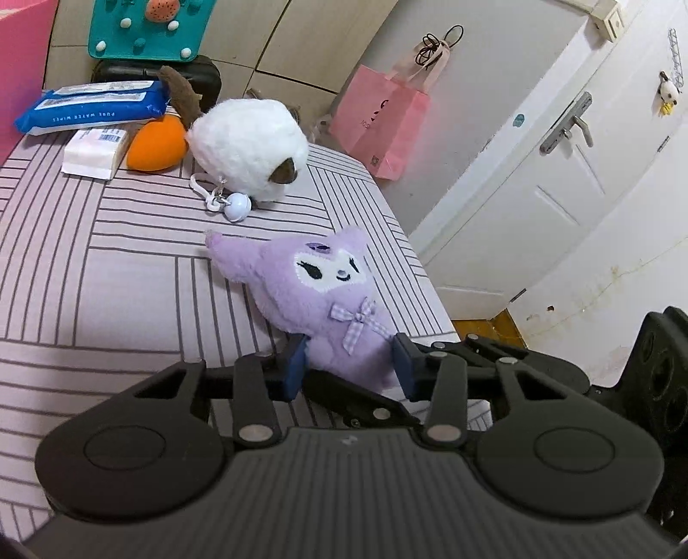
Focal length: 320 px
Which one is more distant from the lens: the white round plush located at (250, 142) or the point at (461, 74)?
The point at (461, 74)
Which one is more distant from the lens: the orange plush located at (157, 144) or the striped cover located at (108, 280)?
The orange plush
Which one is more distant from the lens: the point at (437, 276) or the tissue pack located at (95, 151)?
The point at (437, 276)
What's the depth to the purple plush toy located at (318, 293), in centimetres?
14.7 cm
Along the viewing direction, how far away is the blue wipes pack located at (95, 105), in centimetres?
14.2 cm
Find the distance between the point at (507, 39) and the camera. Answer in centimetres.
55.3 cm
